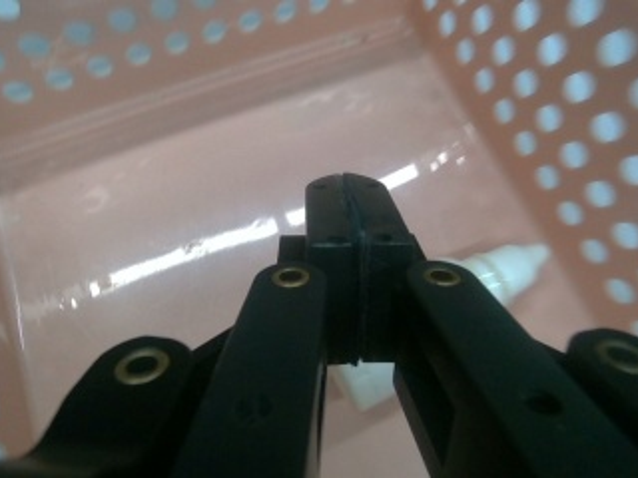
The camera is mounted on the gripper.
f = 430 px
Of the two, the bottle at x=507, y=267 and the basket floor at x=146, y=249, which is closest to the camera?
The bottle
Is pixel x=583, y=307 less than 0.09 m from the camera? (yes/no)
No
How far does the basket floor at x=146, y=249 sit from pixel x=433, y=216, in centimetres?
11.1 cm
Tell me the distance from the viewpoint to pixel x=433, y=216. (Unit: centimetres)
17.1 cm
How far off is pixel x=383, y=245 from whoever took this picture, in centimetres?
8.4 cm
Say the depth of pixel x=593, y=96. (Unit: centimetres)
12.7 cm
